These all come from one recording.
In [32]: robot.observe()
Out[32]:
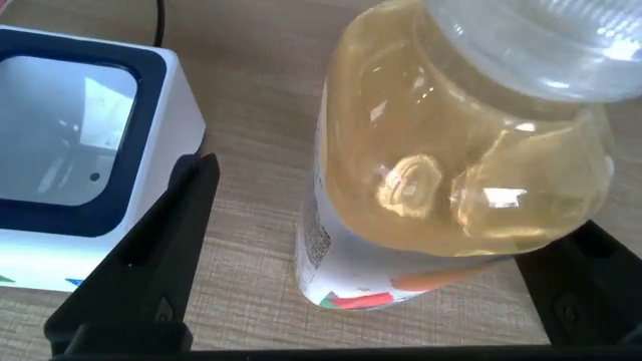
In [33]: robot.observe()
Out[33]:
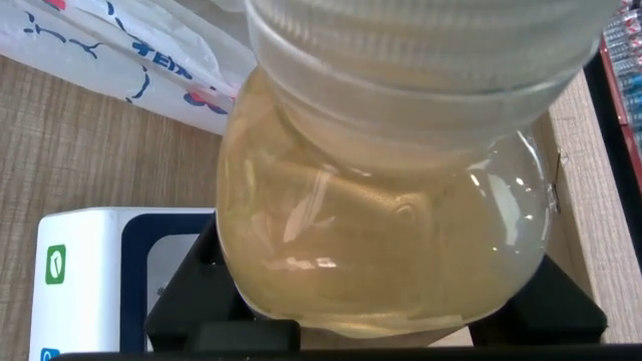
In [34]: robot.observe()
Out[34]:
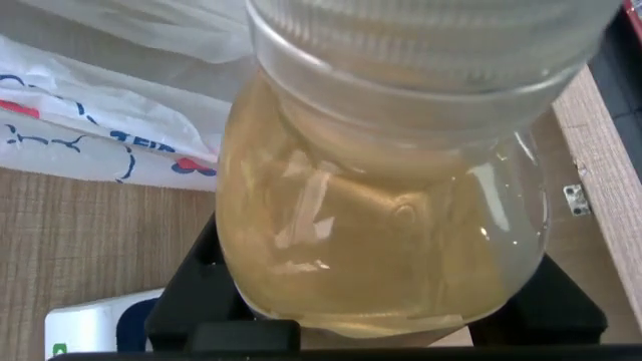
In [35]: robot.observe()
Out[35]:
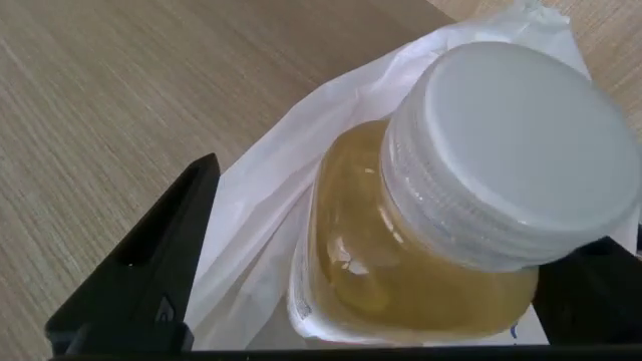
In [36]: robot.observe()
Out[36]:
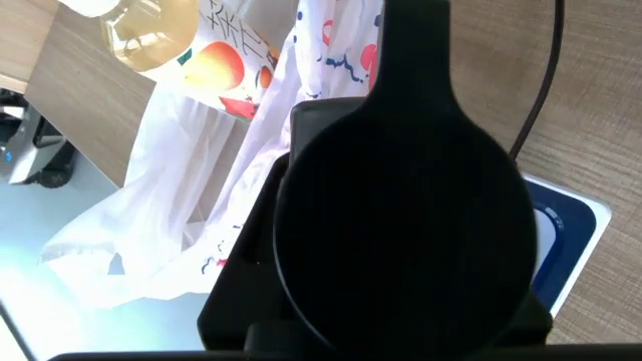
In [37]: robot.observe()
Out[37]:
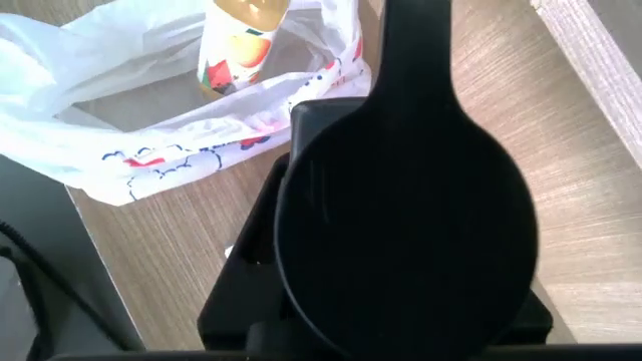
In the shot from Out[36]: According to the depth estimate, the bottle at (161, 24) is 18.7cm from the camera.
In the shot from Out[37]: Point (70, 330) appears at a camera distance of 67.5cm.
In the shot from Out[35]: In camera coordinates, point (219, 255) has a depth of 19.6cm.
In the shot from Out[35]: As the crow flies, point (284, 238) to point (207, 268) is 4.9cm.
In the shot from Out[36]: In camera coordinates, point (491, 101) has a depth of 23.6cm.
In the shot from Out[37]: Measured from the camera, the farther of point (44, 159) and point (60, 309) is point (60, 309).
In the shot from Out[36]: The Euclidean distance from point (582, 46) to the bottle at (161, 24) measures 26.9cm.
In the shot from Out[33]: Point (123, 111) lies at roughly 21.8cm from the camera.
